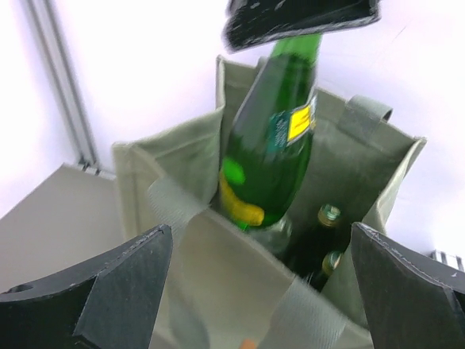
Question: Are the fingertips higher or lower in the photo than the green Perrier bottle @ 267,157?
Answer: Lower.

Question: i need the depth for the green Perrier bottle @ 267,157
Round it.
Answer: Roughly 22 centimetres.

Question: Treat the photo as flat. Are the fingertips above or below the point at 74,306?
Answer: Above.

